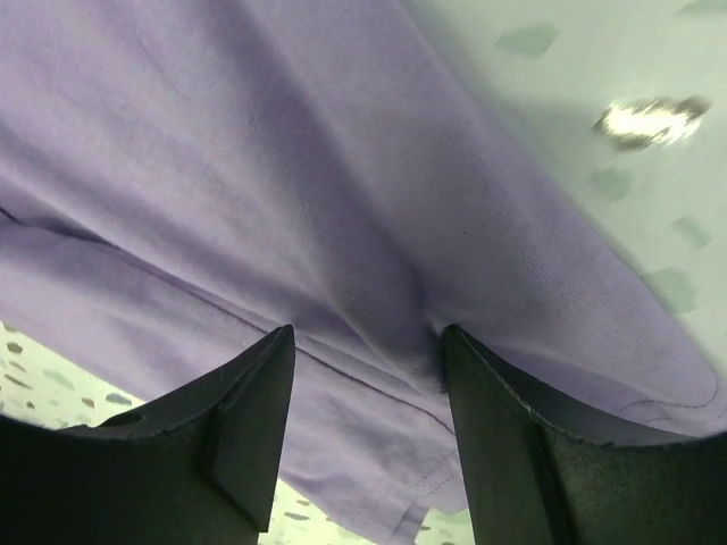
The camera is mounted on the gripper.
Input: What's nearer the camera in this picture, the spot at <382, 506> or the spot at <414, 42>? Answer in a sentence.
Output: Of the spot at <414, 42> and the spot at <382, 506>, the one nearer the lens is the spot at <414, 42>.
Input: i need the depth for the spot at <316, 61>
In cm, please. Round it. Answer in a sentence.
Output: The depth of the spot at <316, 61> is 10 cm.
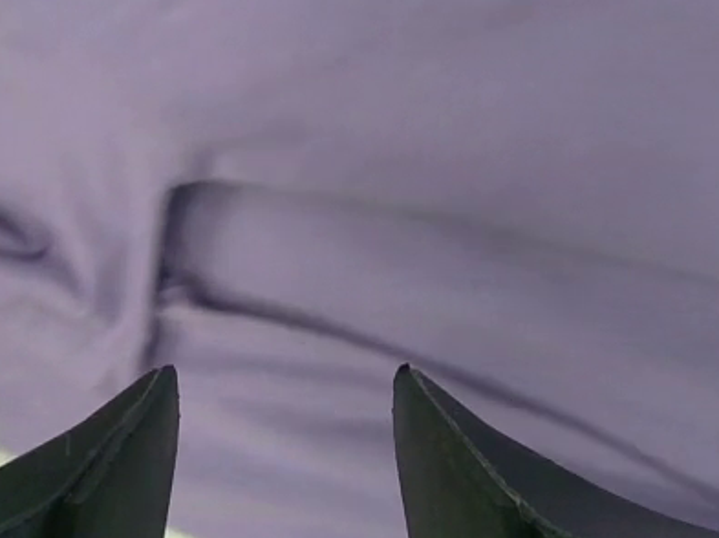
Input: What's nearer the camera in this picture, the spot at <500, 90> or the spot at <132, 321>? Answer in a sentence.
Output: Of the spot at <132, 321> and the spot at <500, 90>, the one nearer the lens is the spot at <500, 90>.
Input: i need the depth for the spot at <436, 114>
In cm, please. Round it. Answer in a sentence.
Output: The depth of the spot at <436, 114> is 19 cm.
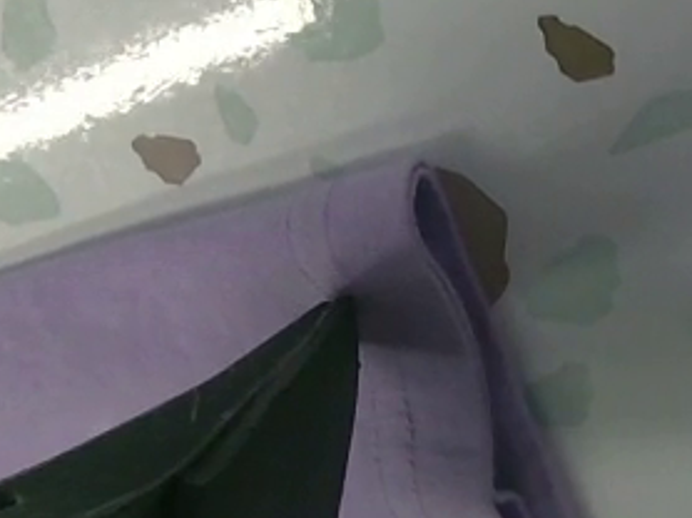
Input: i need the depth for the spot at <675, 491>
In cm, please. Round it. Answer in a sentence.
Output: The depth of the spot at <675, 491> is 16 cm.
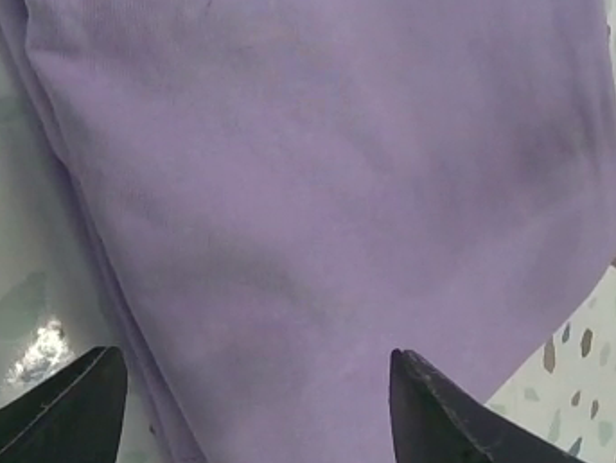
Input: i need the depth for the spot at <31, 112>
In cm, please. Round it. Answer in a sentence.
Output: The depth of the spot at <31, 112> is 18 cm.
